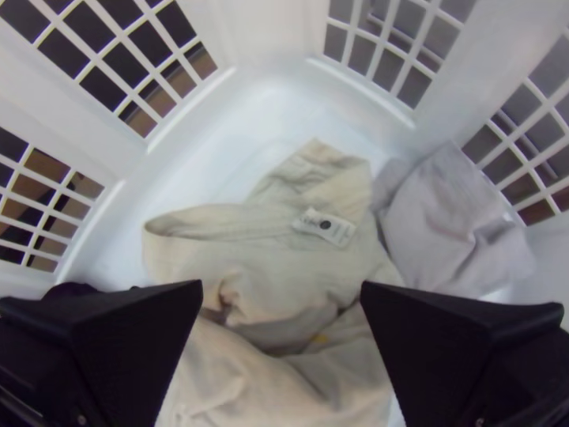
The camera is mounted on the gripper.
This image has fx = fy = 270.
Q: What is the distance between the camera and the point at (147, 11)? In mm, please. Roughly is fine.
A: 114 millimeters.
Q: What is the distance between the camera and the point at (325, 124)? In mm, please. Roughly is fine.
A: 201 millimeters.
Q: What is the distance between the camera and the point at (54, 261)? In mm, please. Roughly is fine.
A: 166 millimeters.
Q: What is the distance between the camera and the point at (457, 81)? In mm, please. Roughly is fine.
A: 118 millimeters.
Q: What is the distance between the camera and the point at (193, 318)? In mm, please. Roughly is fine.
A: 98 millimeters.
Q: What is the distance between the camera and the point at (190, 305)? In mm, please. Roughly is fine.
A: 96 millimeters.
